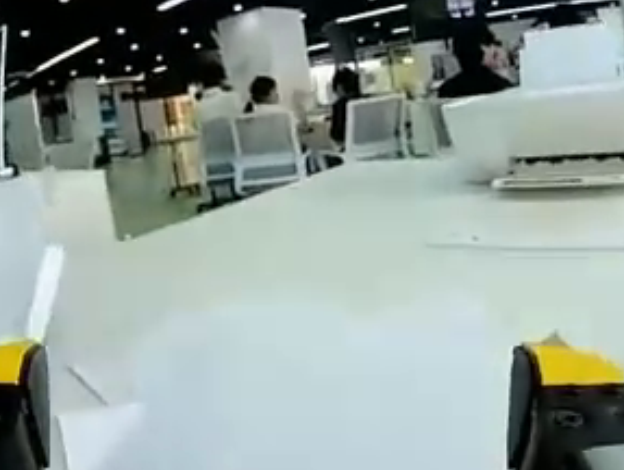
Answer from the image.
depth reading for the surface at (592, 331): 11 in.
closer to camera (the surface at (433, 451) vs the surface at (485, 172)): The surface at (433, 451).
the surface at (431, 334) / the surface at (592, 331) distance: 5 in.
